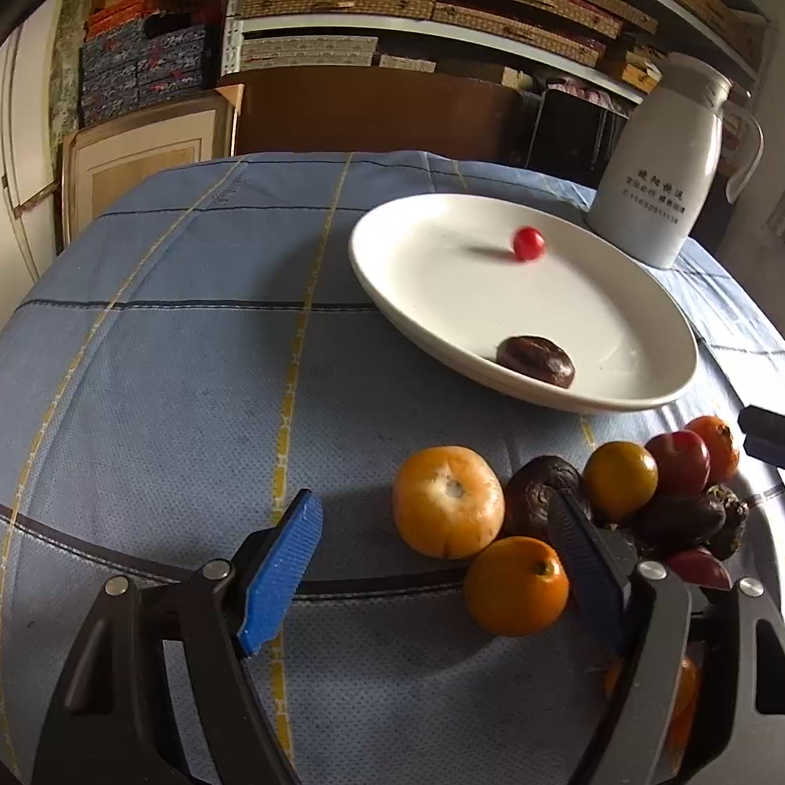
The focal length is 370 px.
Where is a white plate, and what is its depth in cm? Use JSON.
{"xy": [433, 259], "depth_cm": 26.8}
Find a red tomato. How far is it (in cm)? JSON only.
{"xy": [680, 454], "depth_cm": 15.2}
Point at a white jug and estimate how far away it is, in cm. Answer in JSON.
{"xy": [657, 179], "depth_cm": 32.4}
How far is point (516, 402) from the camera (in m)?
0.199
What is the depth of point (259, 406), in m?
0.168
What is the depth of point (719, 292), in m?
0.407
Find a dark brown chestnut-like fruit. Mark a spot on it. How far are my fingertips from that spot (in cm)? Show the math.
Where the fingertips would meet: pixel (432, 497), depth ≈ 13.1 cm
Dark brown chestnut-like fruit: pixel (538, 358), depth ≈ 17.6 cm
Forward = object depth - fingertip depth = 17.6 - 13.1 = 4.5 cm
Right of the fingertips ≈ 5.1 cm
Down from the fingertips ≈ -5.5 cm
Total distance = √(forward² + right² + down²) = √(4.5² + 5.1² + (-5.5)²) = 8.7 cm
